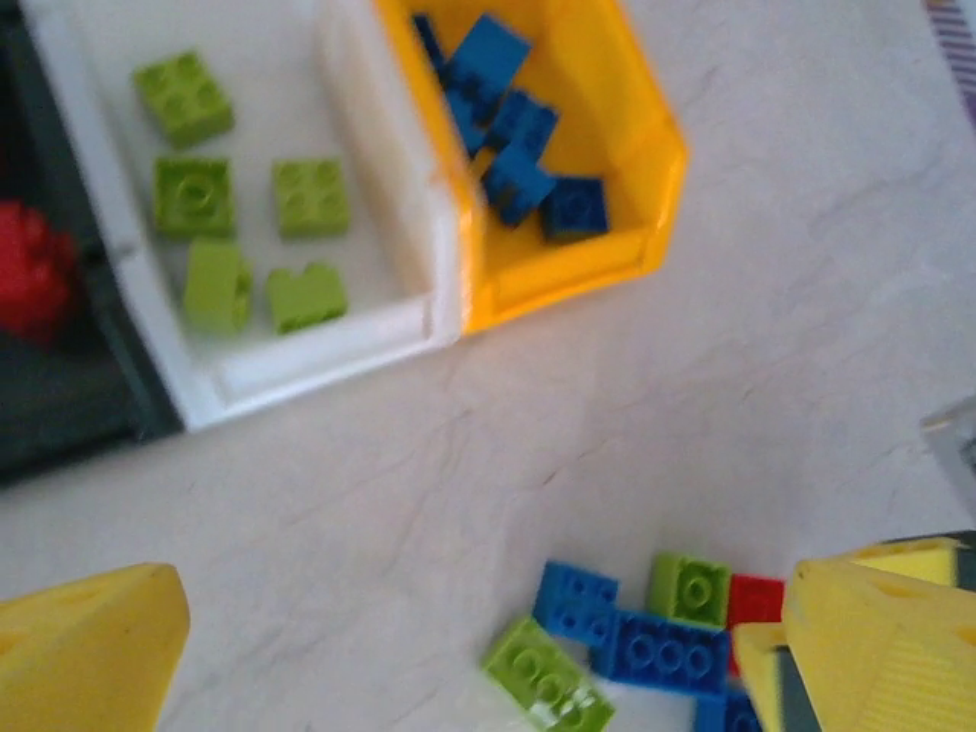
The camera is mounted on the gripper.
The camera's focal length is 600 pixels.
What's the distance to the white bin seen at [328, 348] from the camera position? roughly 24.7 cm
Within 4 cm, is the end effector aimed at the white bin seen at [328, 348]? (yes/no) no
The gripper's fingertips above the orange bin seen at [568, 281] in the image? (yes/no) no
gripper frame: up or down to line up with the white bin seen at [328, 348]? down
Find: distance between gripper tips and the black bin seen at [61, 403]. roughly 19.1 cm
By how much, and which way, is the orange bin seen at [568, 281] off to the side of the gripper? right: 4.3 cm
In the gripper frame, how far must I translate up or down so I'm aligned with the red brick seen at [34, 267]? up: 1.5 cm
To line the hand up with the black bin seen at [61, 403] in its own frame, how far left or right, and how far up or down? left: 14.8 cm, then down: 3.1 cm
